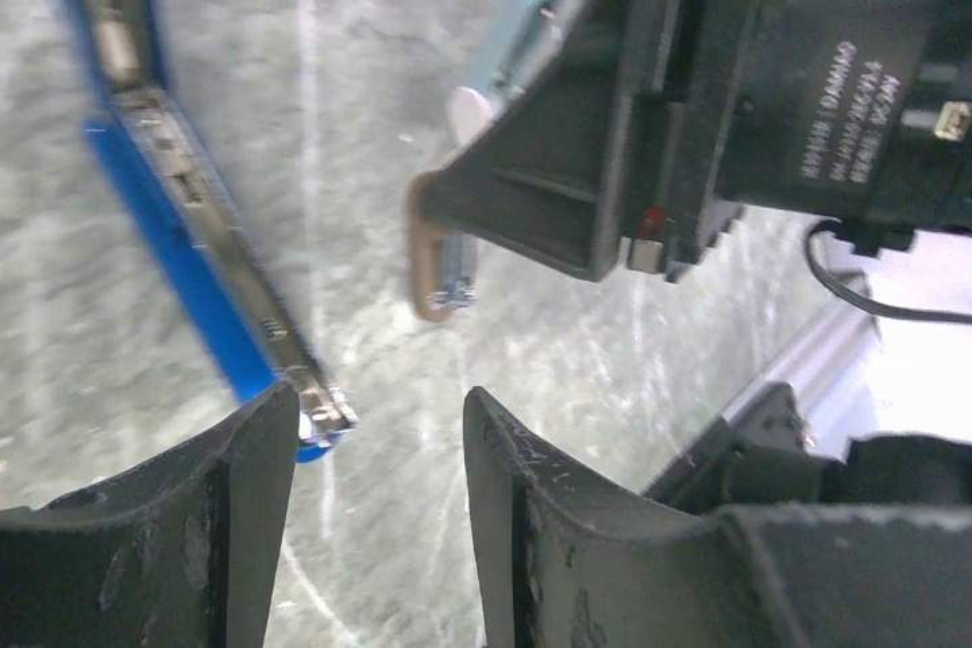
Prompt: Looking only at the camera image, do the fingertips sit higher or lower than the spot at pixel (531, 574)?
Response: higher

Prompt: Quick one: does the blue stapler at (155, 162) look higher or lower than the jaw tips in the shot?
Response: higher

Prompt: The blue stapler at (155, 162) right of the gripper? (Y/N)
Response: N

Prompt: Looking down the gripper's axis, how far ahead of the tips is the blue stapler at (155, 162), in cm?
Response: 8

